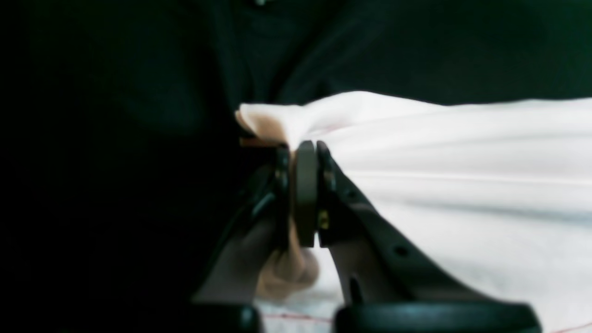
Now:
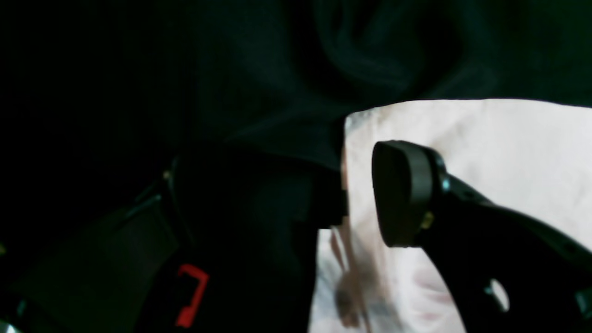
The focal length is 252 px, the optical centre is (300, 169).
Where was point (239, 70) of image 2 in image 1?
[156, 138]
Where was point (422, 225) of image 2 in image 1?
on the gripper
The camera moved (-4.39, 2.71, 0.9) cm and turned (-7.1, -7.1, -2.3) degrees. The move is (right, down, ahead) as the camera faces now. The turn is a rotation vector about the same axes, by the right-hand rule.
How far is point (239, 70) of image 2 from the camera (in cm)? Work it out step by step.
In image 1: (156, 138)
Lens distortion: small
Without the rotation = (156, 138) rotated by (7.1, 7.1, 2.3) degrees = (194, 103)
Parallax in x = 194 - 239 = -45 px
Pixels from centre = 194 - 300 = -106 px
Depth = (focal length · move right - pixels from centre · move ahead) / parallax = (252 · (-4.39) - (-106) · 0.9) / (-45) = (-1106.28 - (-95.4)) / (-45) = -1010.88 / (-45) = 22.5 cm
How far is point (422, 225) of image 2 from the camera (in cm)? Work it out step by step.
In image 1: it moves with the camera, so can't triangulate
Depth by eye ≈ 7.6 cm
